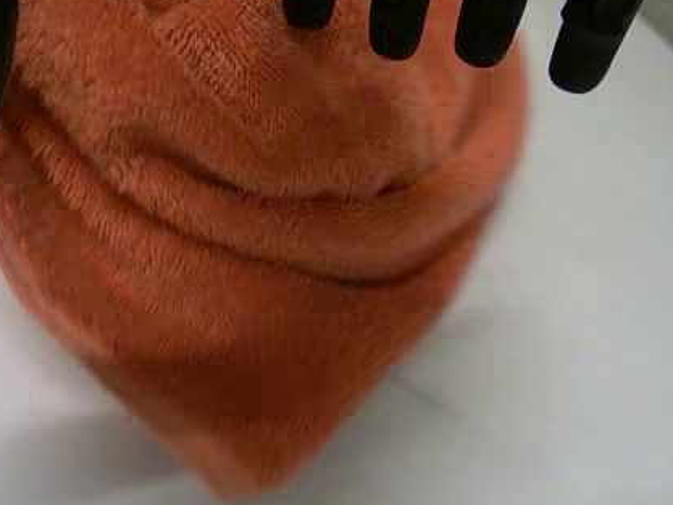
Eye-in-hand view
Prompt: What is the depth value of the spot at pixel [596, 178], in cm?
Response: Looks like 39.9 cm.

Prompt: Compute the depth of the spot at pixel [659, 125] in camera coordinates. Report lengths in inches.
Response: Roughly 19.6 in from the viewpoint.

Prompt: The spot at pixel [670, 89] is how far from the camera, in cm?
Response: 56.1 cm, roughly.

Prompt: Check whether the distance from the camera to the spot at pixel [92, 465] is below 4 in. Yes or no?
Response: no

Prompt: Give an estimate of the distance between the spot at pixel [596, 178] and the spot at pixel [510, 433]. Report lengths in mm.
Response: I'd say 211 mm.

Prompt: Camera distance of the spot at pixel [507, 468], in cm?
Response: Roughly 23.4 cm from the viewpoint.

